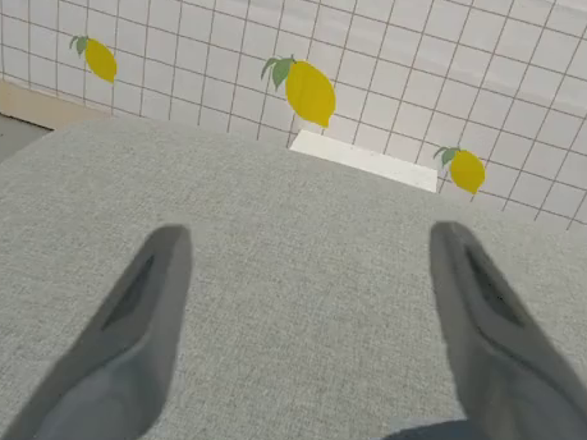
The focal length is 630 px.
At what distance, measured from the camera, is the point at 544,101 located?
875 mm

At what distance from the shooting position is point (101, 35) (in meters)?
0.983

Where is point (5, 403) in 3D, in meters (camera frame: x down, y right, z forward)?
(0.069, -0.108, 0.235)

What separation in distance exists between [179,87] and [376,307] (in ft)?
2.503

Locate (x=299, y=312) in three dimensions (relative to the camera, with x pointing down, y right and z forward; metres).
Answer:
(0.044, 0.003, 0.305)

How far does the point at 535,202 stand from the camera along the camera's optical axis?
952 millimetres

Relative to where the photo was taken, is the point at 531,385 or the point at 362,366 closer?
the point at 531,385

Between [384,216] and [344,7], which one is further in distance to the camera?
[344,7]

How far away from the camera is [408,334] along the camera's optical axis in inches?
11.95

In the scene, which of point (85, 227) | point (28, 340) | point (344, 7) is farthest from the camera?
point (344, 7)

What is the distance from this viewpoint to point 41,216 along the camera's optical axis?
34.1 cm

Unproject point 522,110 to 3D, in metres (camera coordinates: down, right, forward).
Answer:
(-0.156, 0.323, 0.889)

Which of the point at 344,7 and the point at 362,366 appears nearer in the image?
the point at 362,366

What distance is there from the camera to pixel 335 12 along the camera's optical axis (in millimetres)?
880

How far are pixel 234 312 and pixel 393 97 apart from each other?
27.11 inches

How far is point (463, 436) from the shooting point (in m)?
0.245

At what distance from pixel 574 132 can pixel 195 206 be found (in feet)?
2.285

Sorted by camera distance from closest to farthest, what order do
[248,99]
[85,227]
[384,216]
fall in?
[85,227] < [384,216] < [248,99]

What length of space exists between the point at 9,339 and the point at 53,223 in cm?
8.9

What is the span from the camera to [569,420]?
85 millimetres

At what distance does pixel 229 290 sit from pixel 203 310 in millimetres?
19

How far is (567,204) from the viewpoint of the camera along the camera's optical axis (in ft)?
3.098

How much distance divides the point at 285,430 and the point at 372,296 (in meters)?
0.099
